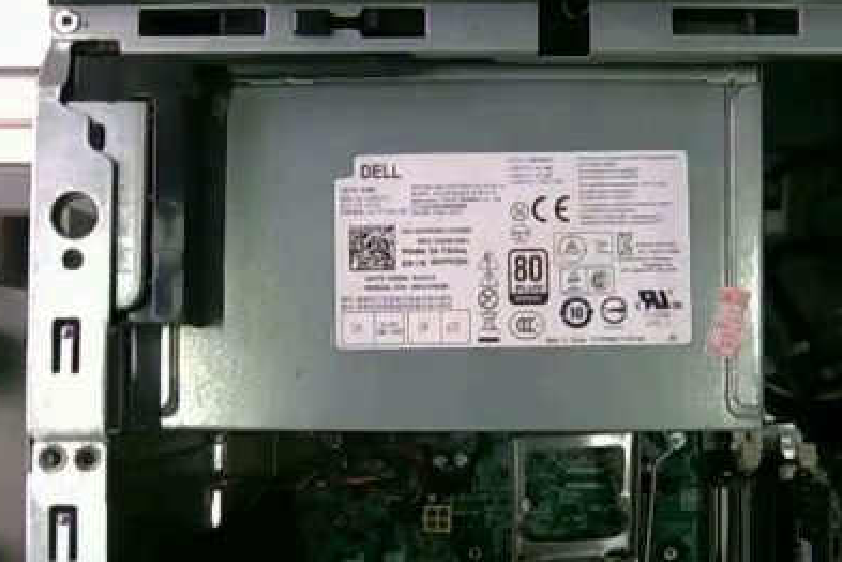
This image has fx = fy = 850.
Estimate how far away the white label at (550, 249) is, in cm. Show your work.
Physical size ≈ 7.7 cm
Edges: (338, 253), (689, 247)
Size in the image = √((689 - 338)² + (253 - 247)²) = 351 px
Distance from the camera = focal length × physical size / size in the image = 850 × 7.7 / 351 = 18.6 cm
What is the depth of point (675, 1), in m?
0.177
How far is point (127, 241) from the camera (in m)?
0.173
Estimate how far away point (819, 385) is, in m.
0.316
